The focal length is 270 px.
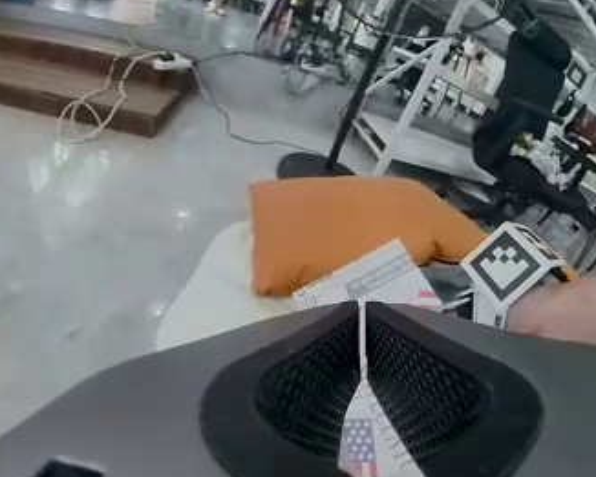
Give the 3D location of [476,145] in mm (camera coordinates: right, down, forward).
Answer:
(846, -418, 1085)

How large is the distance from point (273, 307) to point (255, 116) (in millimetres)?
1355

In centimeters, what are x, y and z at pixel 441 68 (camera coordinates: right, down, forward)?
(66.3, -78.9, 101.3)

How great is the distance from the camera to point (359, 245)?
49.9cm

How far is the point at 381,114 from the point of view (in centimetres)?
177.0

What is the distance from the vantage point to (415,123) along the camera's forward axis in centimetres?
185.0

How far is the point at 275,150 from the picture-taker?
1287mm

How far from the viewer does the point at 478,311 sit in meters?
0.236

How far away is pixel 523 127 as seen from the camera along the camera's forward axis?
79.4 cm

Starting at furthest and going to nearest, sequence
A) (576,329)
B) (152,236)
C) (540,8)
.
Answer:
(540,8), (152,236), (576,329)

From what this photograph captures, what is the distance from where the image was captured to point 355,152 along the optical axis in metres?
1.564

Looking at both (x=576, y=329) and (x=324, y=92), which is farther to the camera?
(x=324, y=92)

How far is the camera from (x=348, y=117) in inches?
39.26

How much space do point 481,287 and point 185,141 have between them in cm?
118.4

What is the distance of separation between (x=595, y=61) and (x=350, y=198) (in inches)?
98.59

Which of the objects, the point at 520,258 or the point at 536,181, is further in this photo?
the point at 536,181

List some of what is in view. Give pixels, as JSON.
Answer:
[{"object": "thin paper slip", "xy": [359, 441]}]

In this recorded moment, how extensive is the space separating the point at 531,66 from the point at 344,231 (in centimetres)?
132.6
